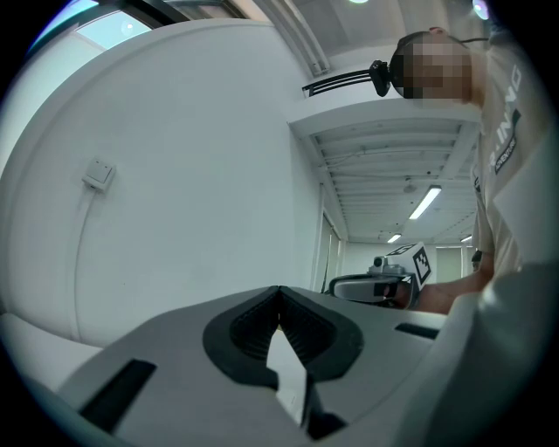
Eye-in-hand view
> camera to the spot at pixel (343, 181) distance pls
199.1 centimeters
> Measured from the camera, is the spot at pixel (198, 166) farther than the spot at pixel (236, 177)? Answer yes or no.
no
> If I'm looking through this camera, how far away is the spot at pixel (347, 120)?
92.2 centimeters
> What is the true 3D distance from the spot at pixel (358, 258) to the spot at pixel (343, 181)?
320.7 centimeters
